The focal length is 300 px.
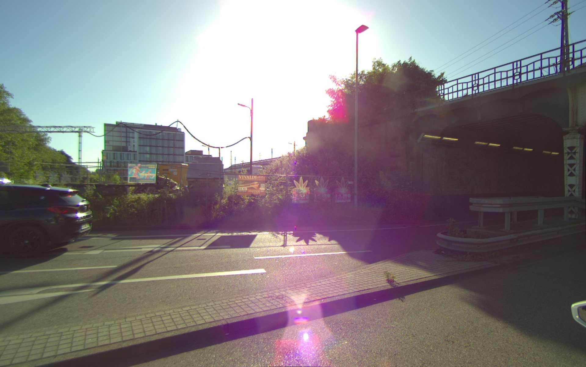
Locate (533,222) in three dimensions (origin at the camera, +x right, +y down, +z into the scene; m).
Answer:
(6.97, 1.03, 8.79)

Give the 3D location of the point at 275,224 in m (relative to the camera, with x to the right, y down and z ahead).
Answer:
(-0.81, 1.50, 12.30)

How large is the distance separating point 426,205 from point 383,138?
4.35 metres

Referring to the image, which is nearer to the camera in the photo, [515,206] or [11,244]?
[11,244]

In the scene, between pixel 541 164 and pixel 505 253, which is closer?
pixel 505 253

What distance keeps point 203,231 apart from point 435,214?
1256 centimetres

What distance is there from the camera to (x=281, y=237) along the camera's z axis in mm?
9095

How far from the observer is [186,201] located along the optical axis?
12.8 meters

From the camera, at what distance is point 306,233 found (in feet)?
33.5

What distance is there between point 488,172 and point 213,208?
1801cm

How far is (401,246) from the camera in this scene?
8337mm

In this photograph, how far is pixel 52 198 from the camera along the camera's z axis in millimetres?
6631

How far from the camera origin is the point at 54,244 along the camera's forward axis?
7.47m

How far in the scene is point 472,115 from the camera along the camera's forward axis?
1401 cm

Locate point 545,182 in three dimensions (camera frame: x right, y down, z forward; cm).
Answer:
(2085, -29, 2500)

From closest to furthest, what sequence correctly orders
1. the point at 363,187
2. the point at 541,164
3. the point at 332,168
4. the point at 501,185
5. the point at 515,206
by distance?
the point at 515,206
the point at 363,187
the point at 332,168
the point at 501,185
the point at 541,164

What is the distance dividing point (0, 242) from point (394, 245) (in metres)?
9.13

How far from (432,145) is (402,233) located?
8411 millimetres

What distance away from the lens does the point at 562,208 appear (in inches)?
438

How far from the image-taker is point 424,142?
1637 cm

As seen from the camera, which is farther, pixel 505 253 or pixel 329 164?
pixel 329 164

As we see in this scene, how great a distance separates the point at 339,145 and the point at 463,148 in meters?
7.54

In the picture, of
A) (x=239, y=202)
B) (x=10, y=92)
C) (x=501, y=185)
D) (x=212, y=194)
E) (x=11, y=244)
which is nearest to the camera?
(x=11, y=244)
